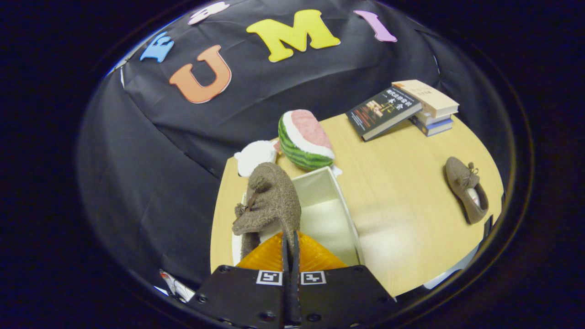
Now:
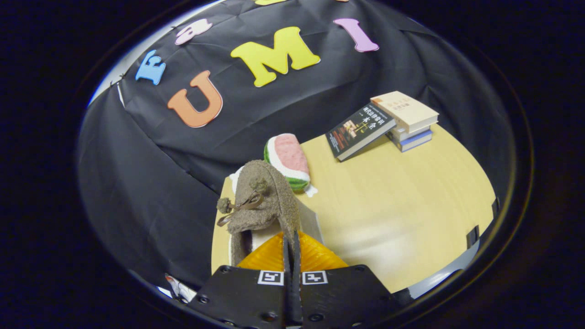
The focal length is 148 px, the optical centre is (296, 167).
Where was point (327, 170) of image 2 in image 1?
[351, 150]
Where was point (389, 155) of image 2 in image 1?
[414, 138]
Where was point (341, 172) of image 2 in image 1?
[367, 153]
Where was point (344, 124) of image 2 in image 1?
[367, 103]
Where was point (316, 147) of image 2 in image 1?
[336, 126]
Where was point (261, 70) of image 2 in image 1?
[277, 45]
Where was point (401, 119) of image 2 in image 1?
[428, 103]
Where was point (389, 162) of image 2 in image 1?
[415, 146]
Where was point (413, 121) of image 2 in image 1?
[440, 107]
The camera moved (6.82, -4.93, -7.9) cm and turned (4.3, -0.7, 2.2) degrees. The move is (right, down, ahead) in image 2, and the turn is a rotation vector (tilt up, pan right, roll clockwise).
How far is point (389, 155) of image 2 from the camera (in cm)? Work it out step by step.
Same point in image 1: (414, 138)
Lens distortion: too large to triangulate
Depth by eye ≈ 45.6 cm
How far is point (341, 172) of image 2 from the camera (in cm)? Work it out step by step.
Same point in image 1: (367, 153)
Lens distortion: too large to triangulate
Depth by eye ≈ 50.8 cm
